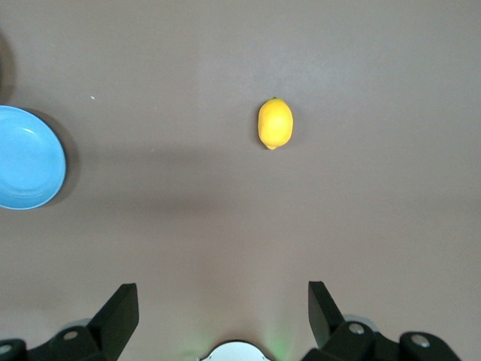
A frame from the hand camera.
Moving the lemon @ x=276, y=122 toward the blue plate @ x=32, y=157: is that a move to the left or to the right in this view?
left
Is the lemon @ x=276, y=122 too wide for fingers limited to a 30 mm opening? Write 1 for yes and 0 for no.
1
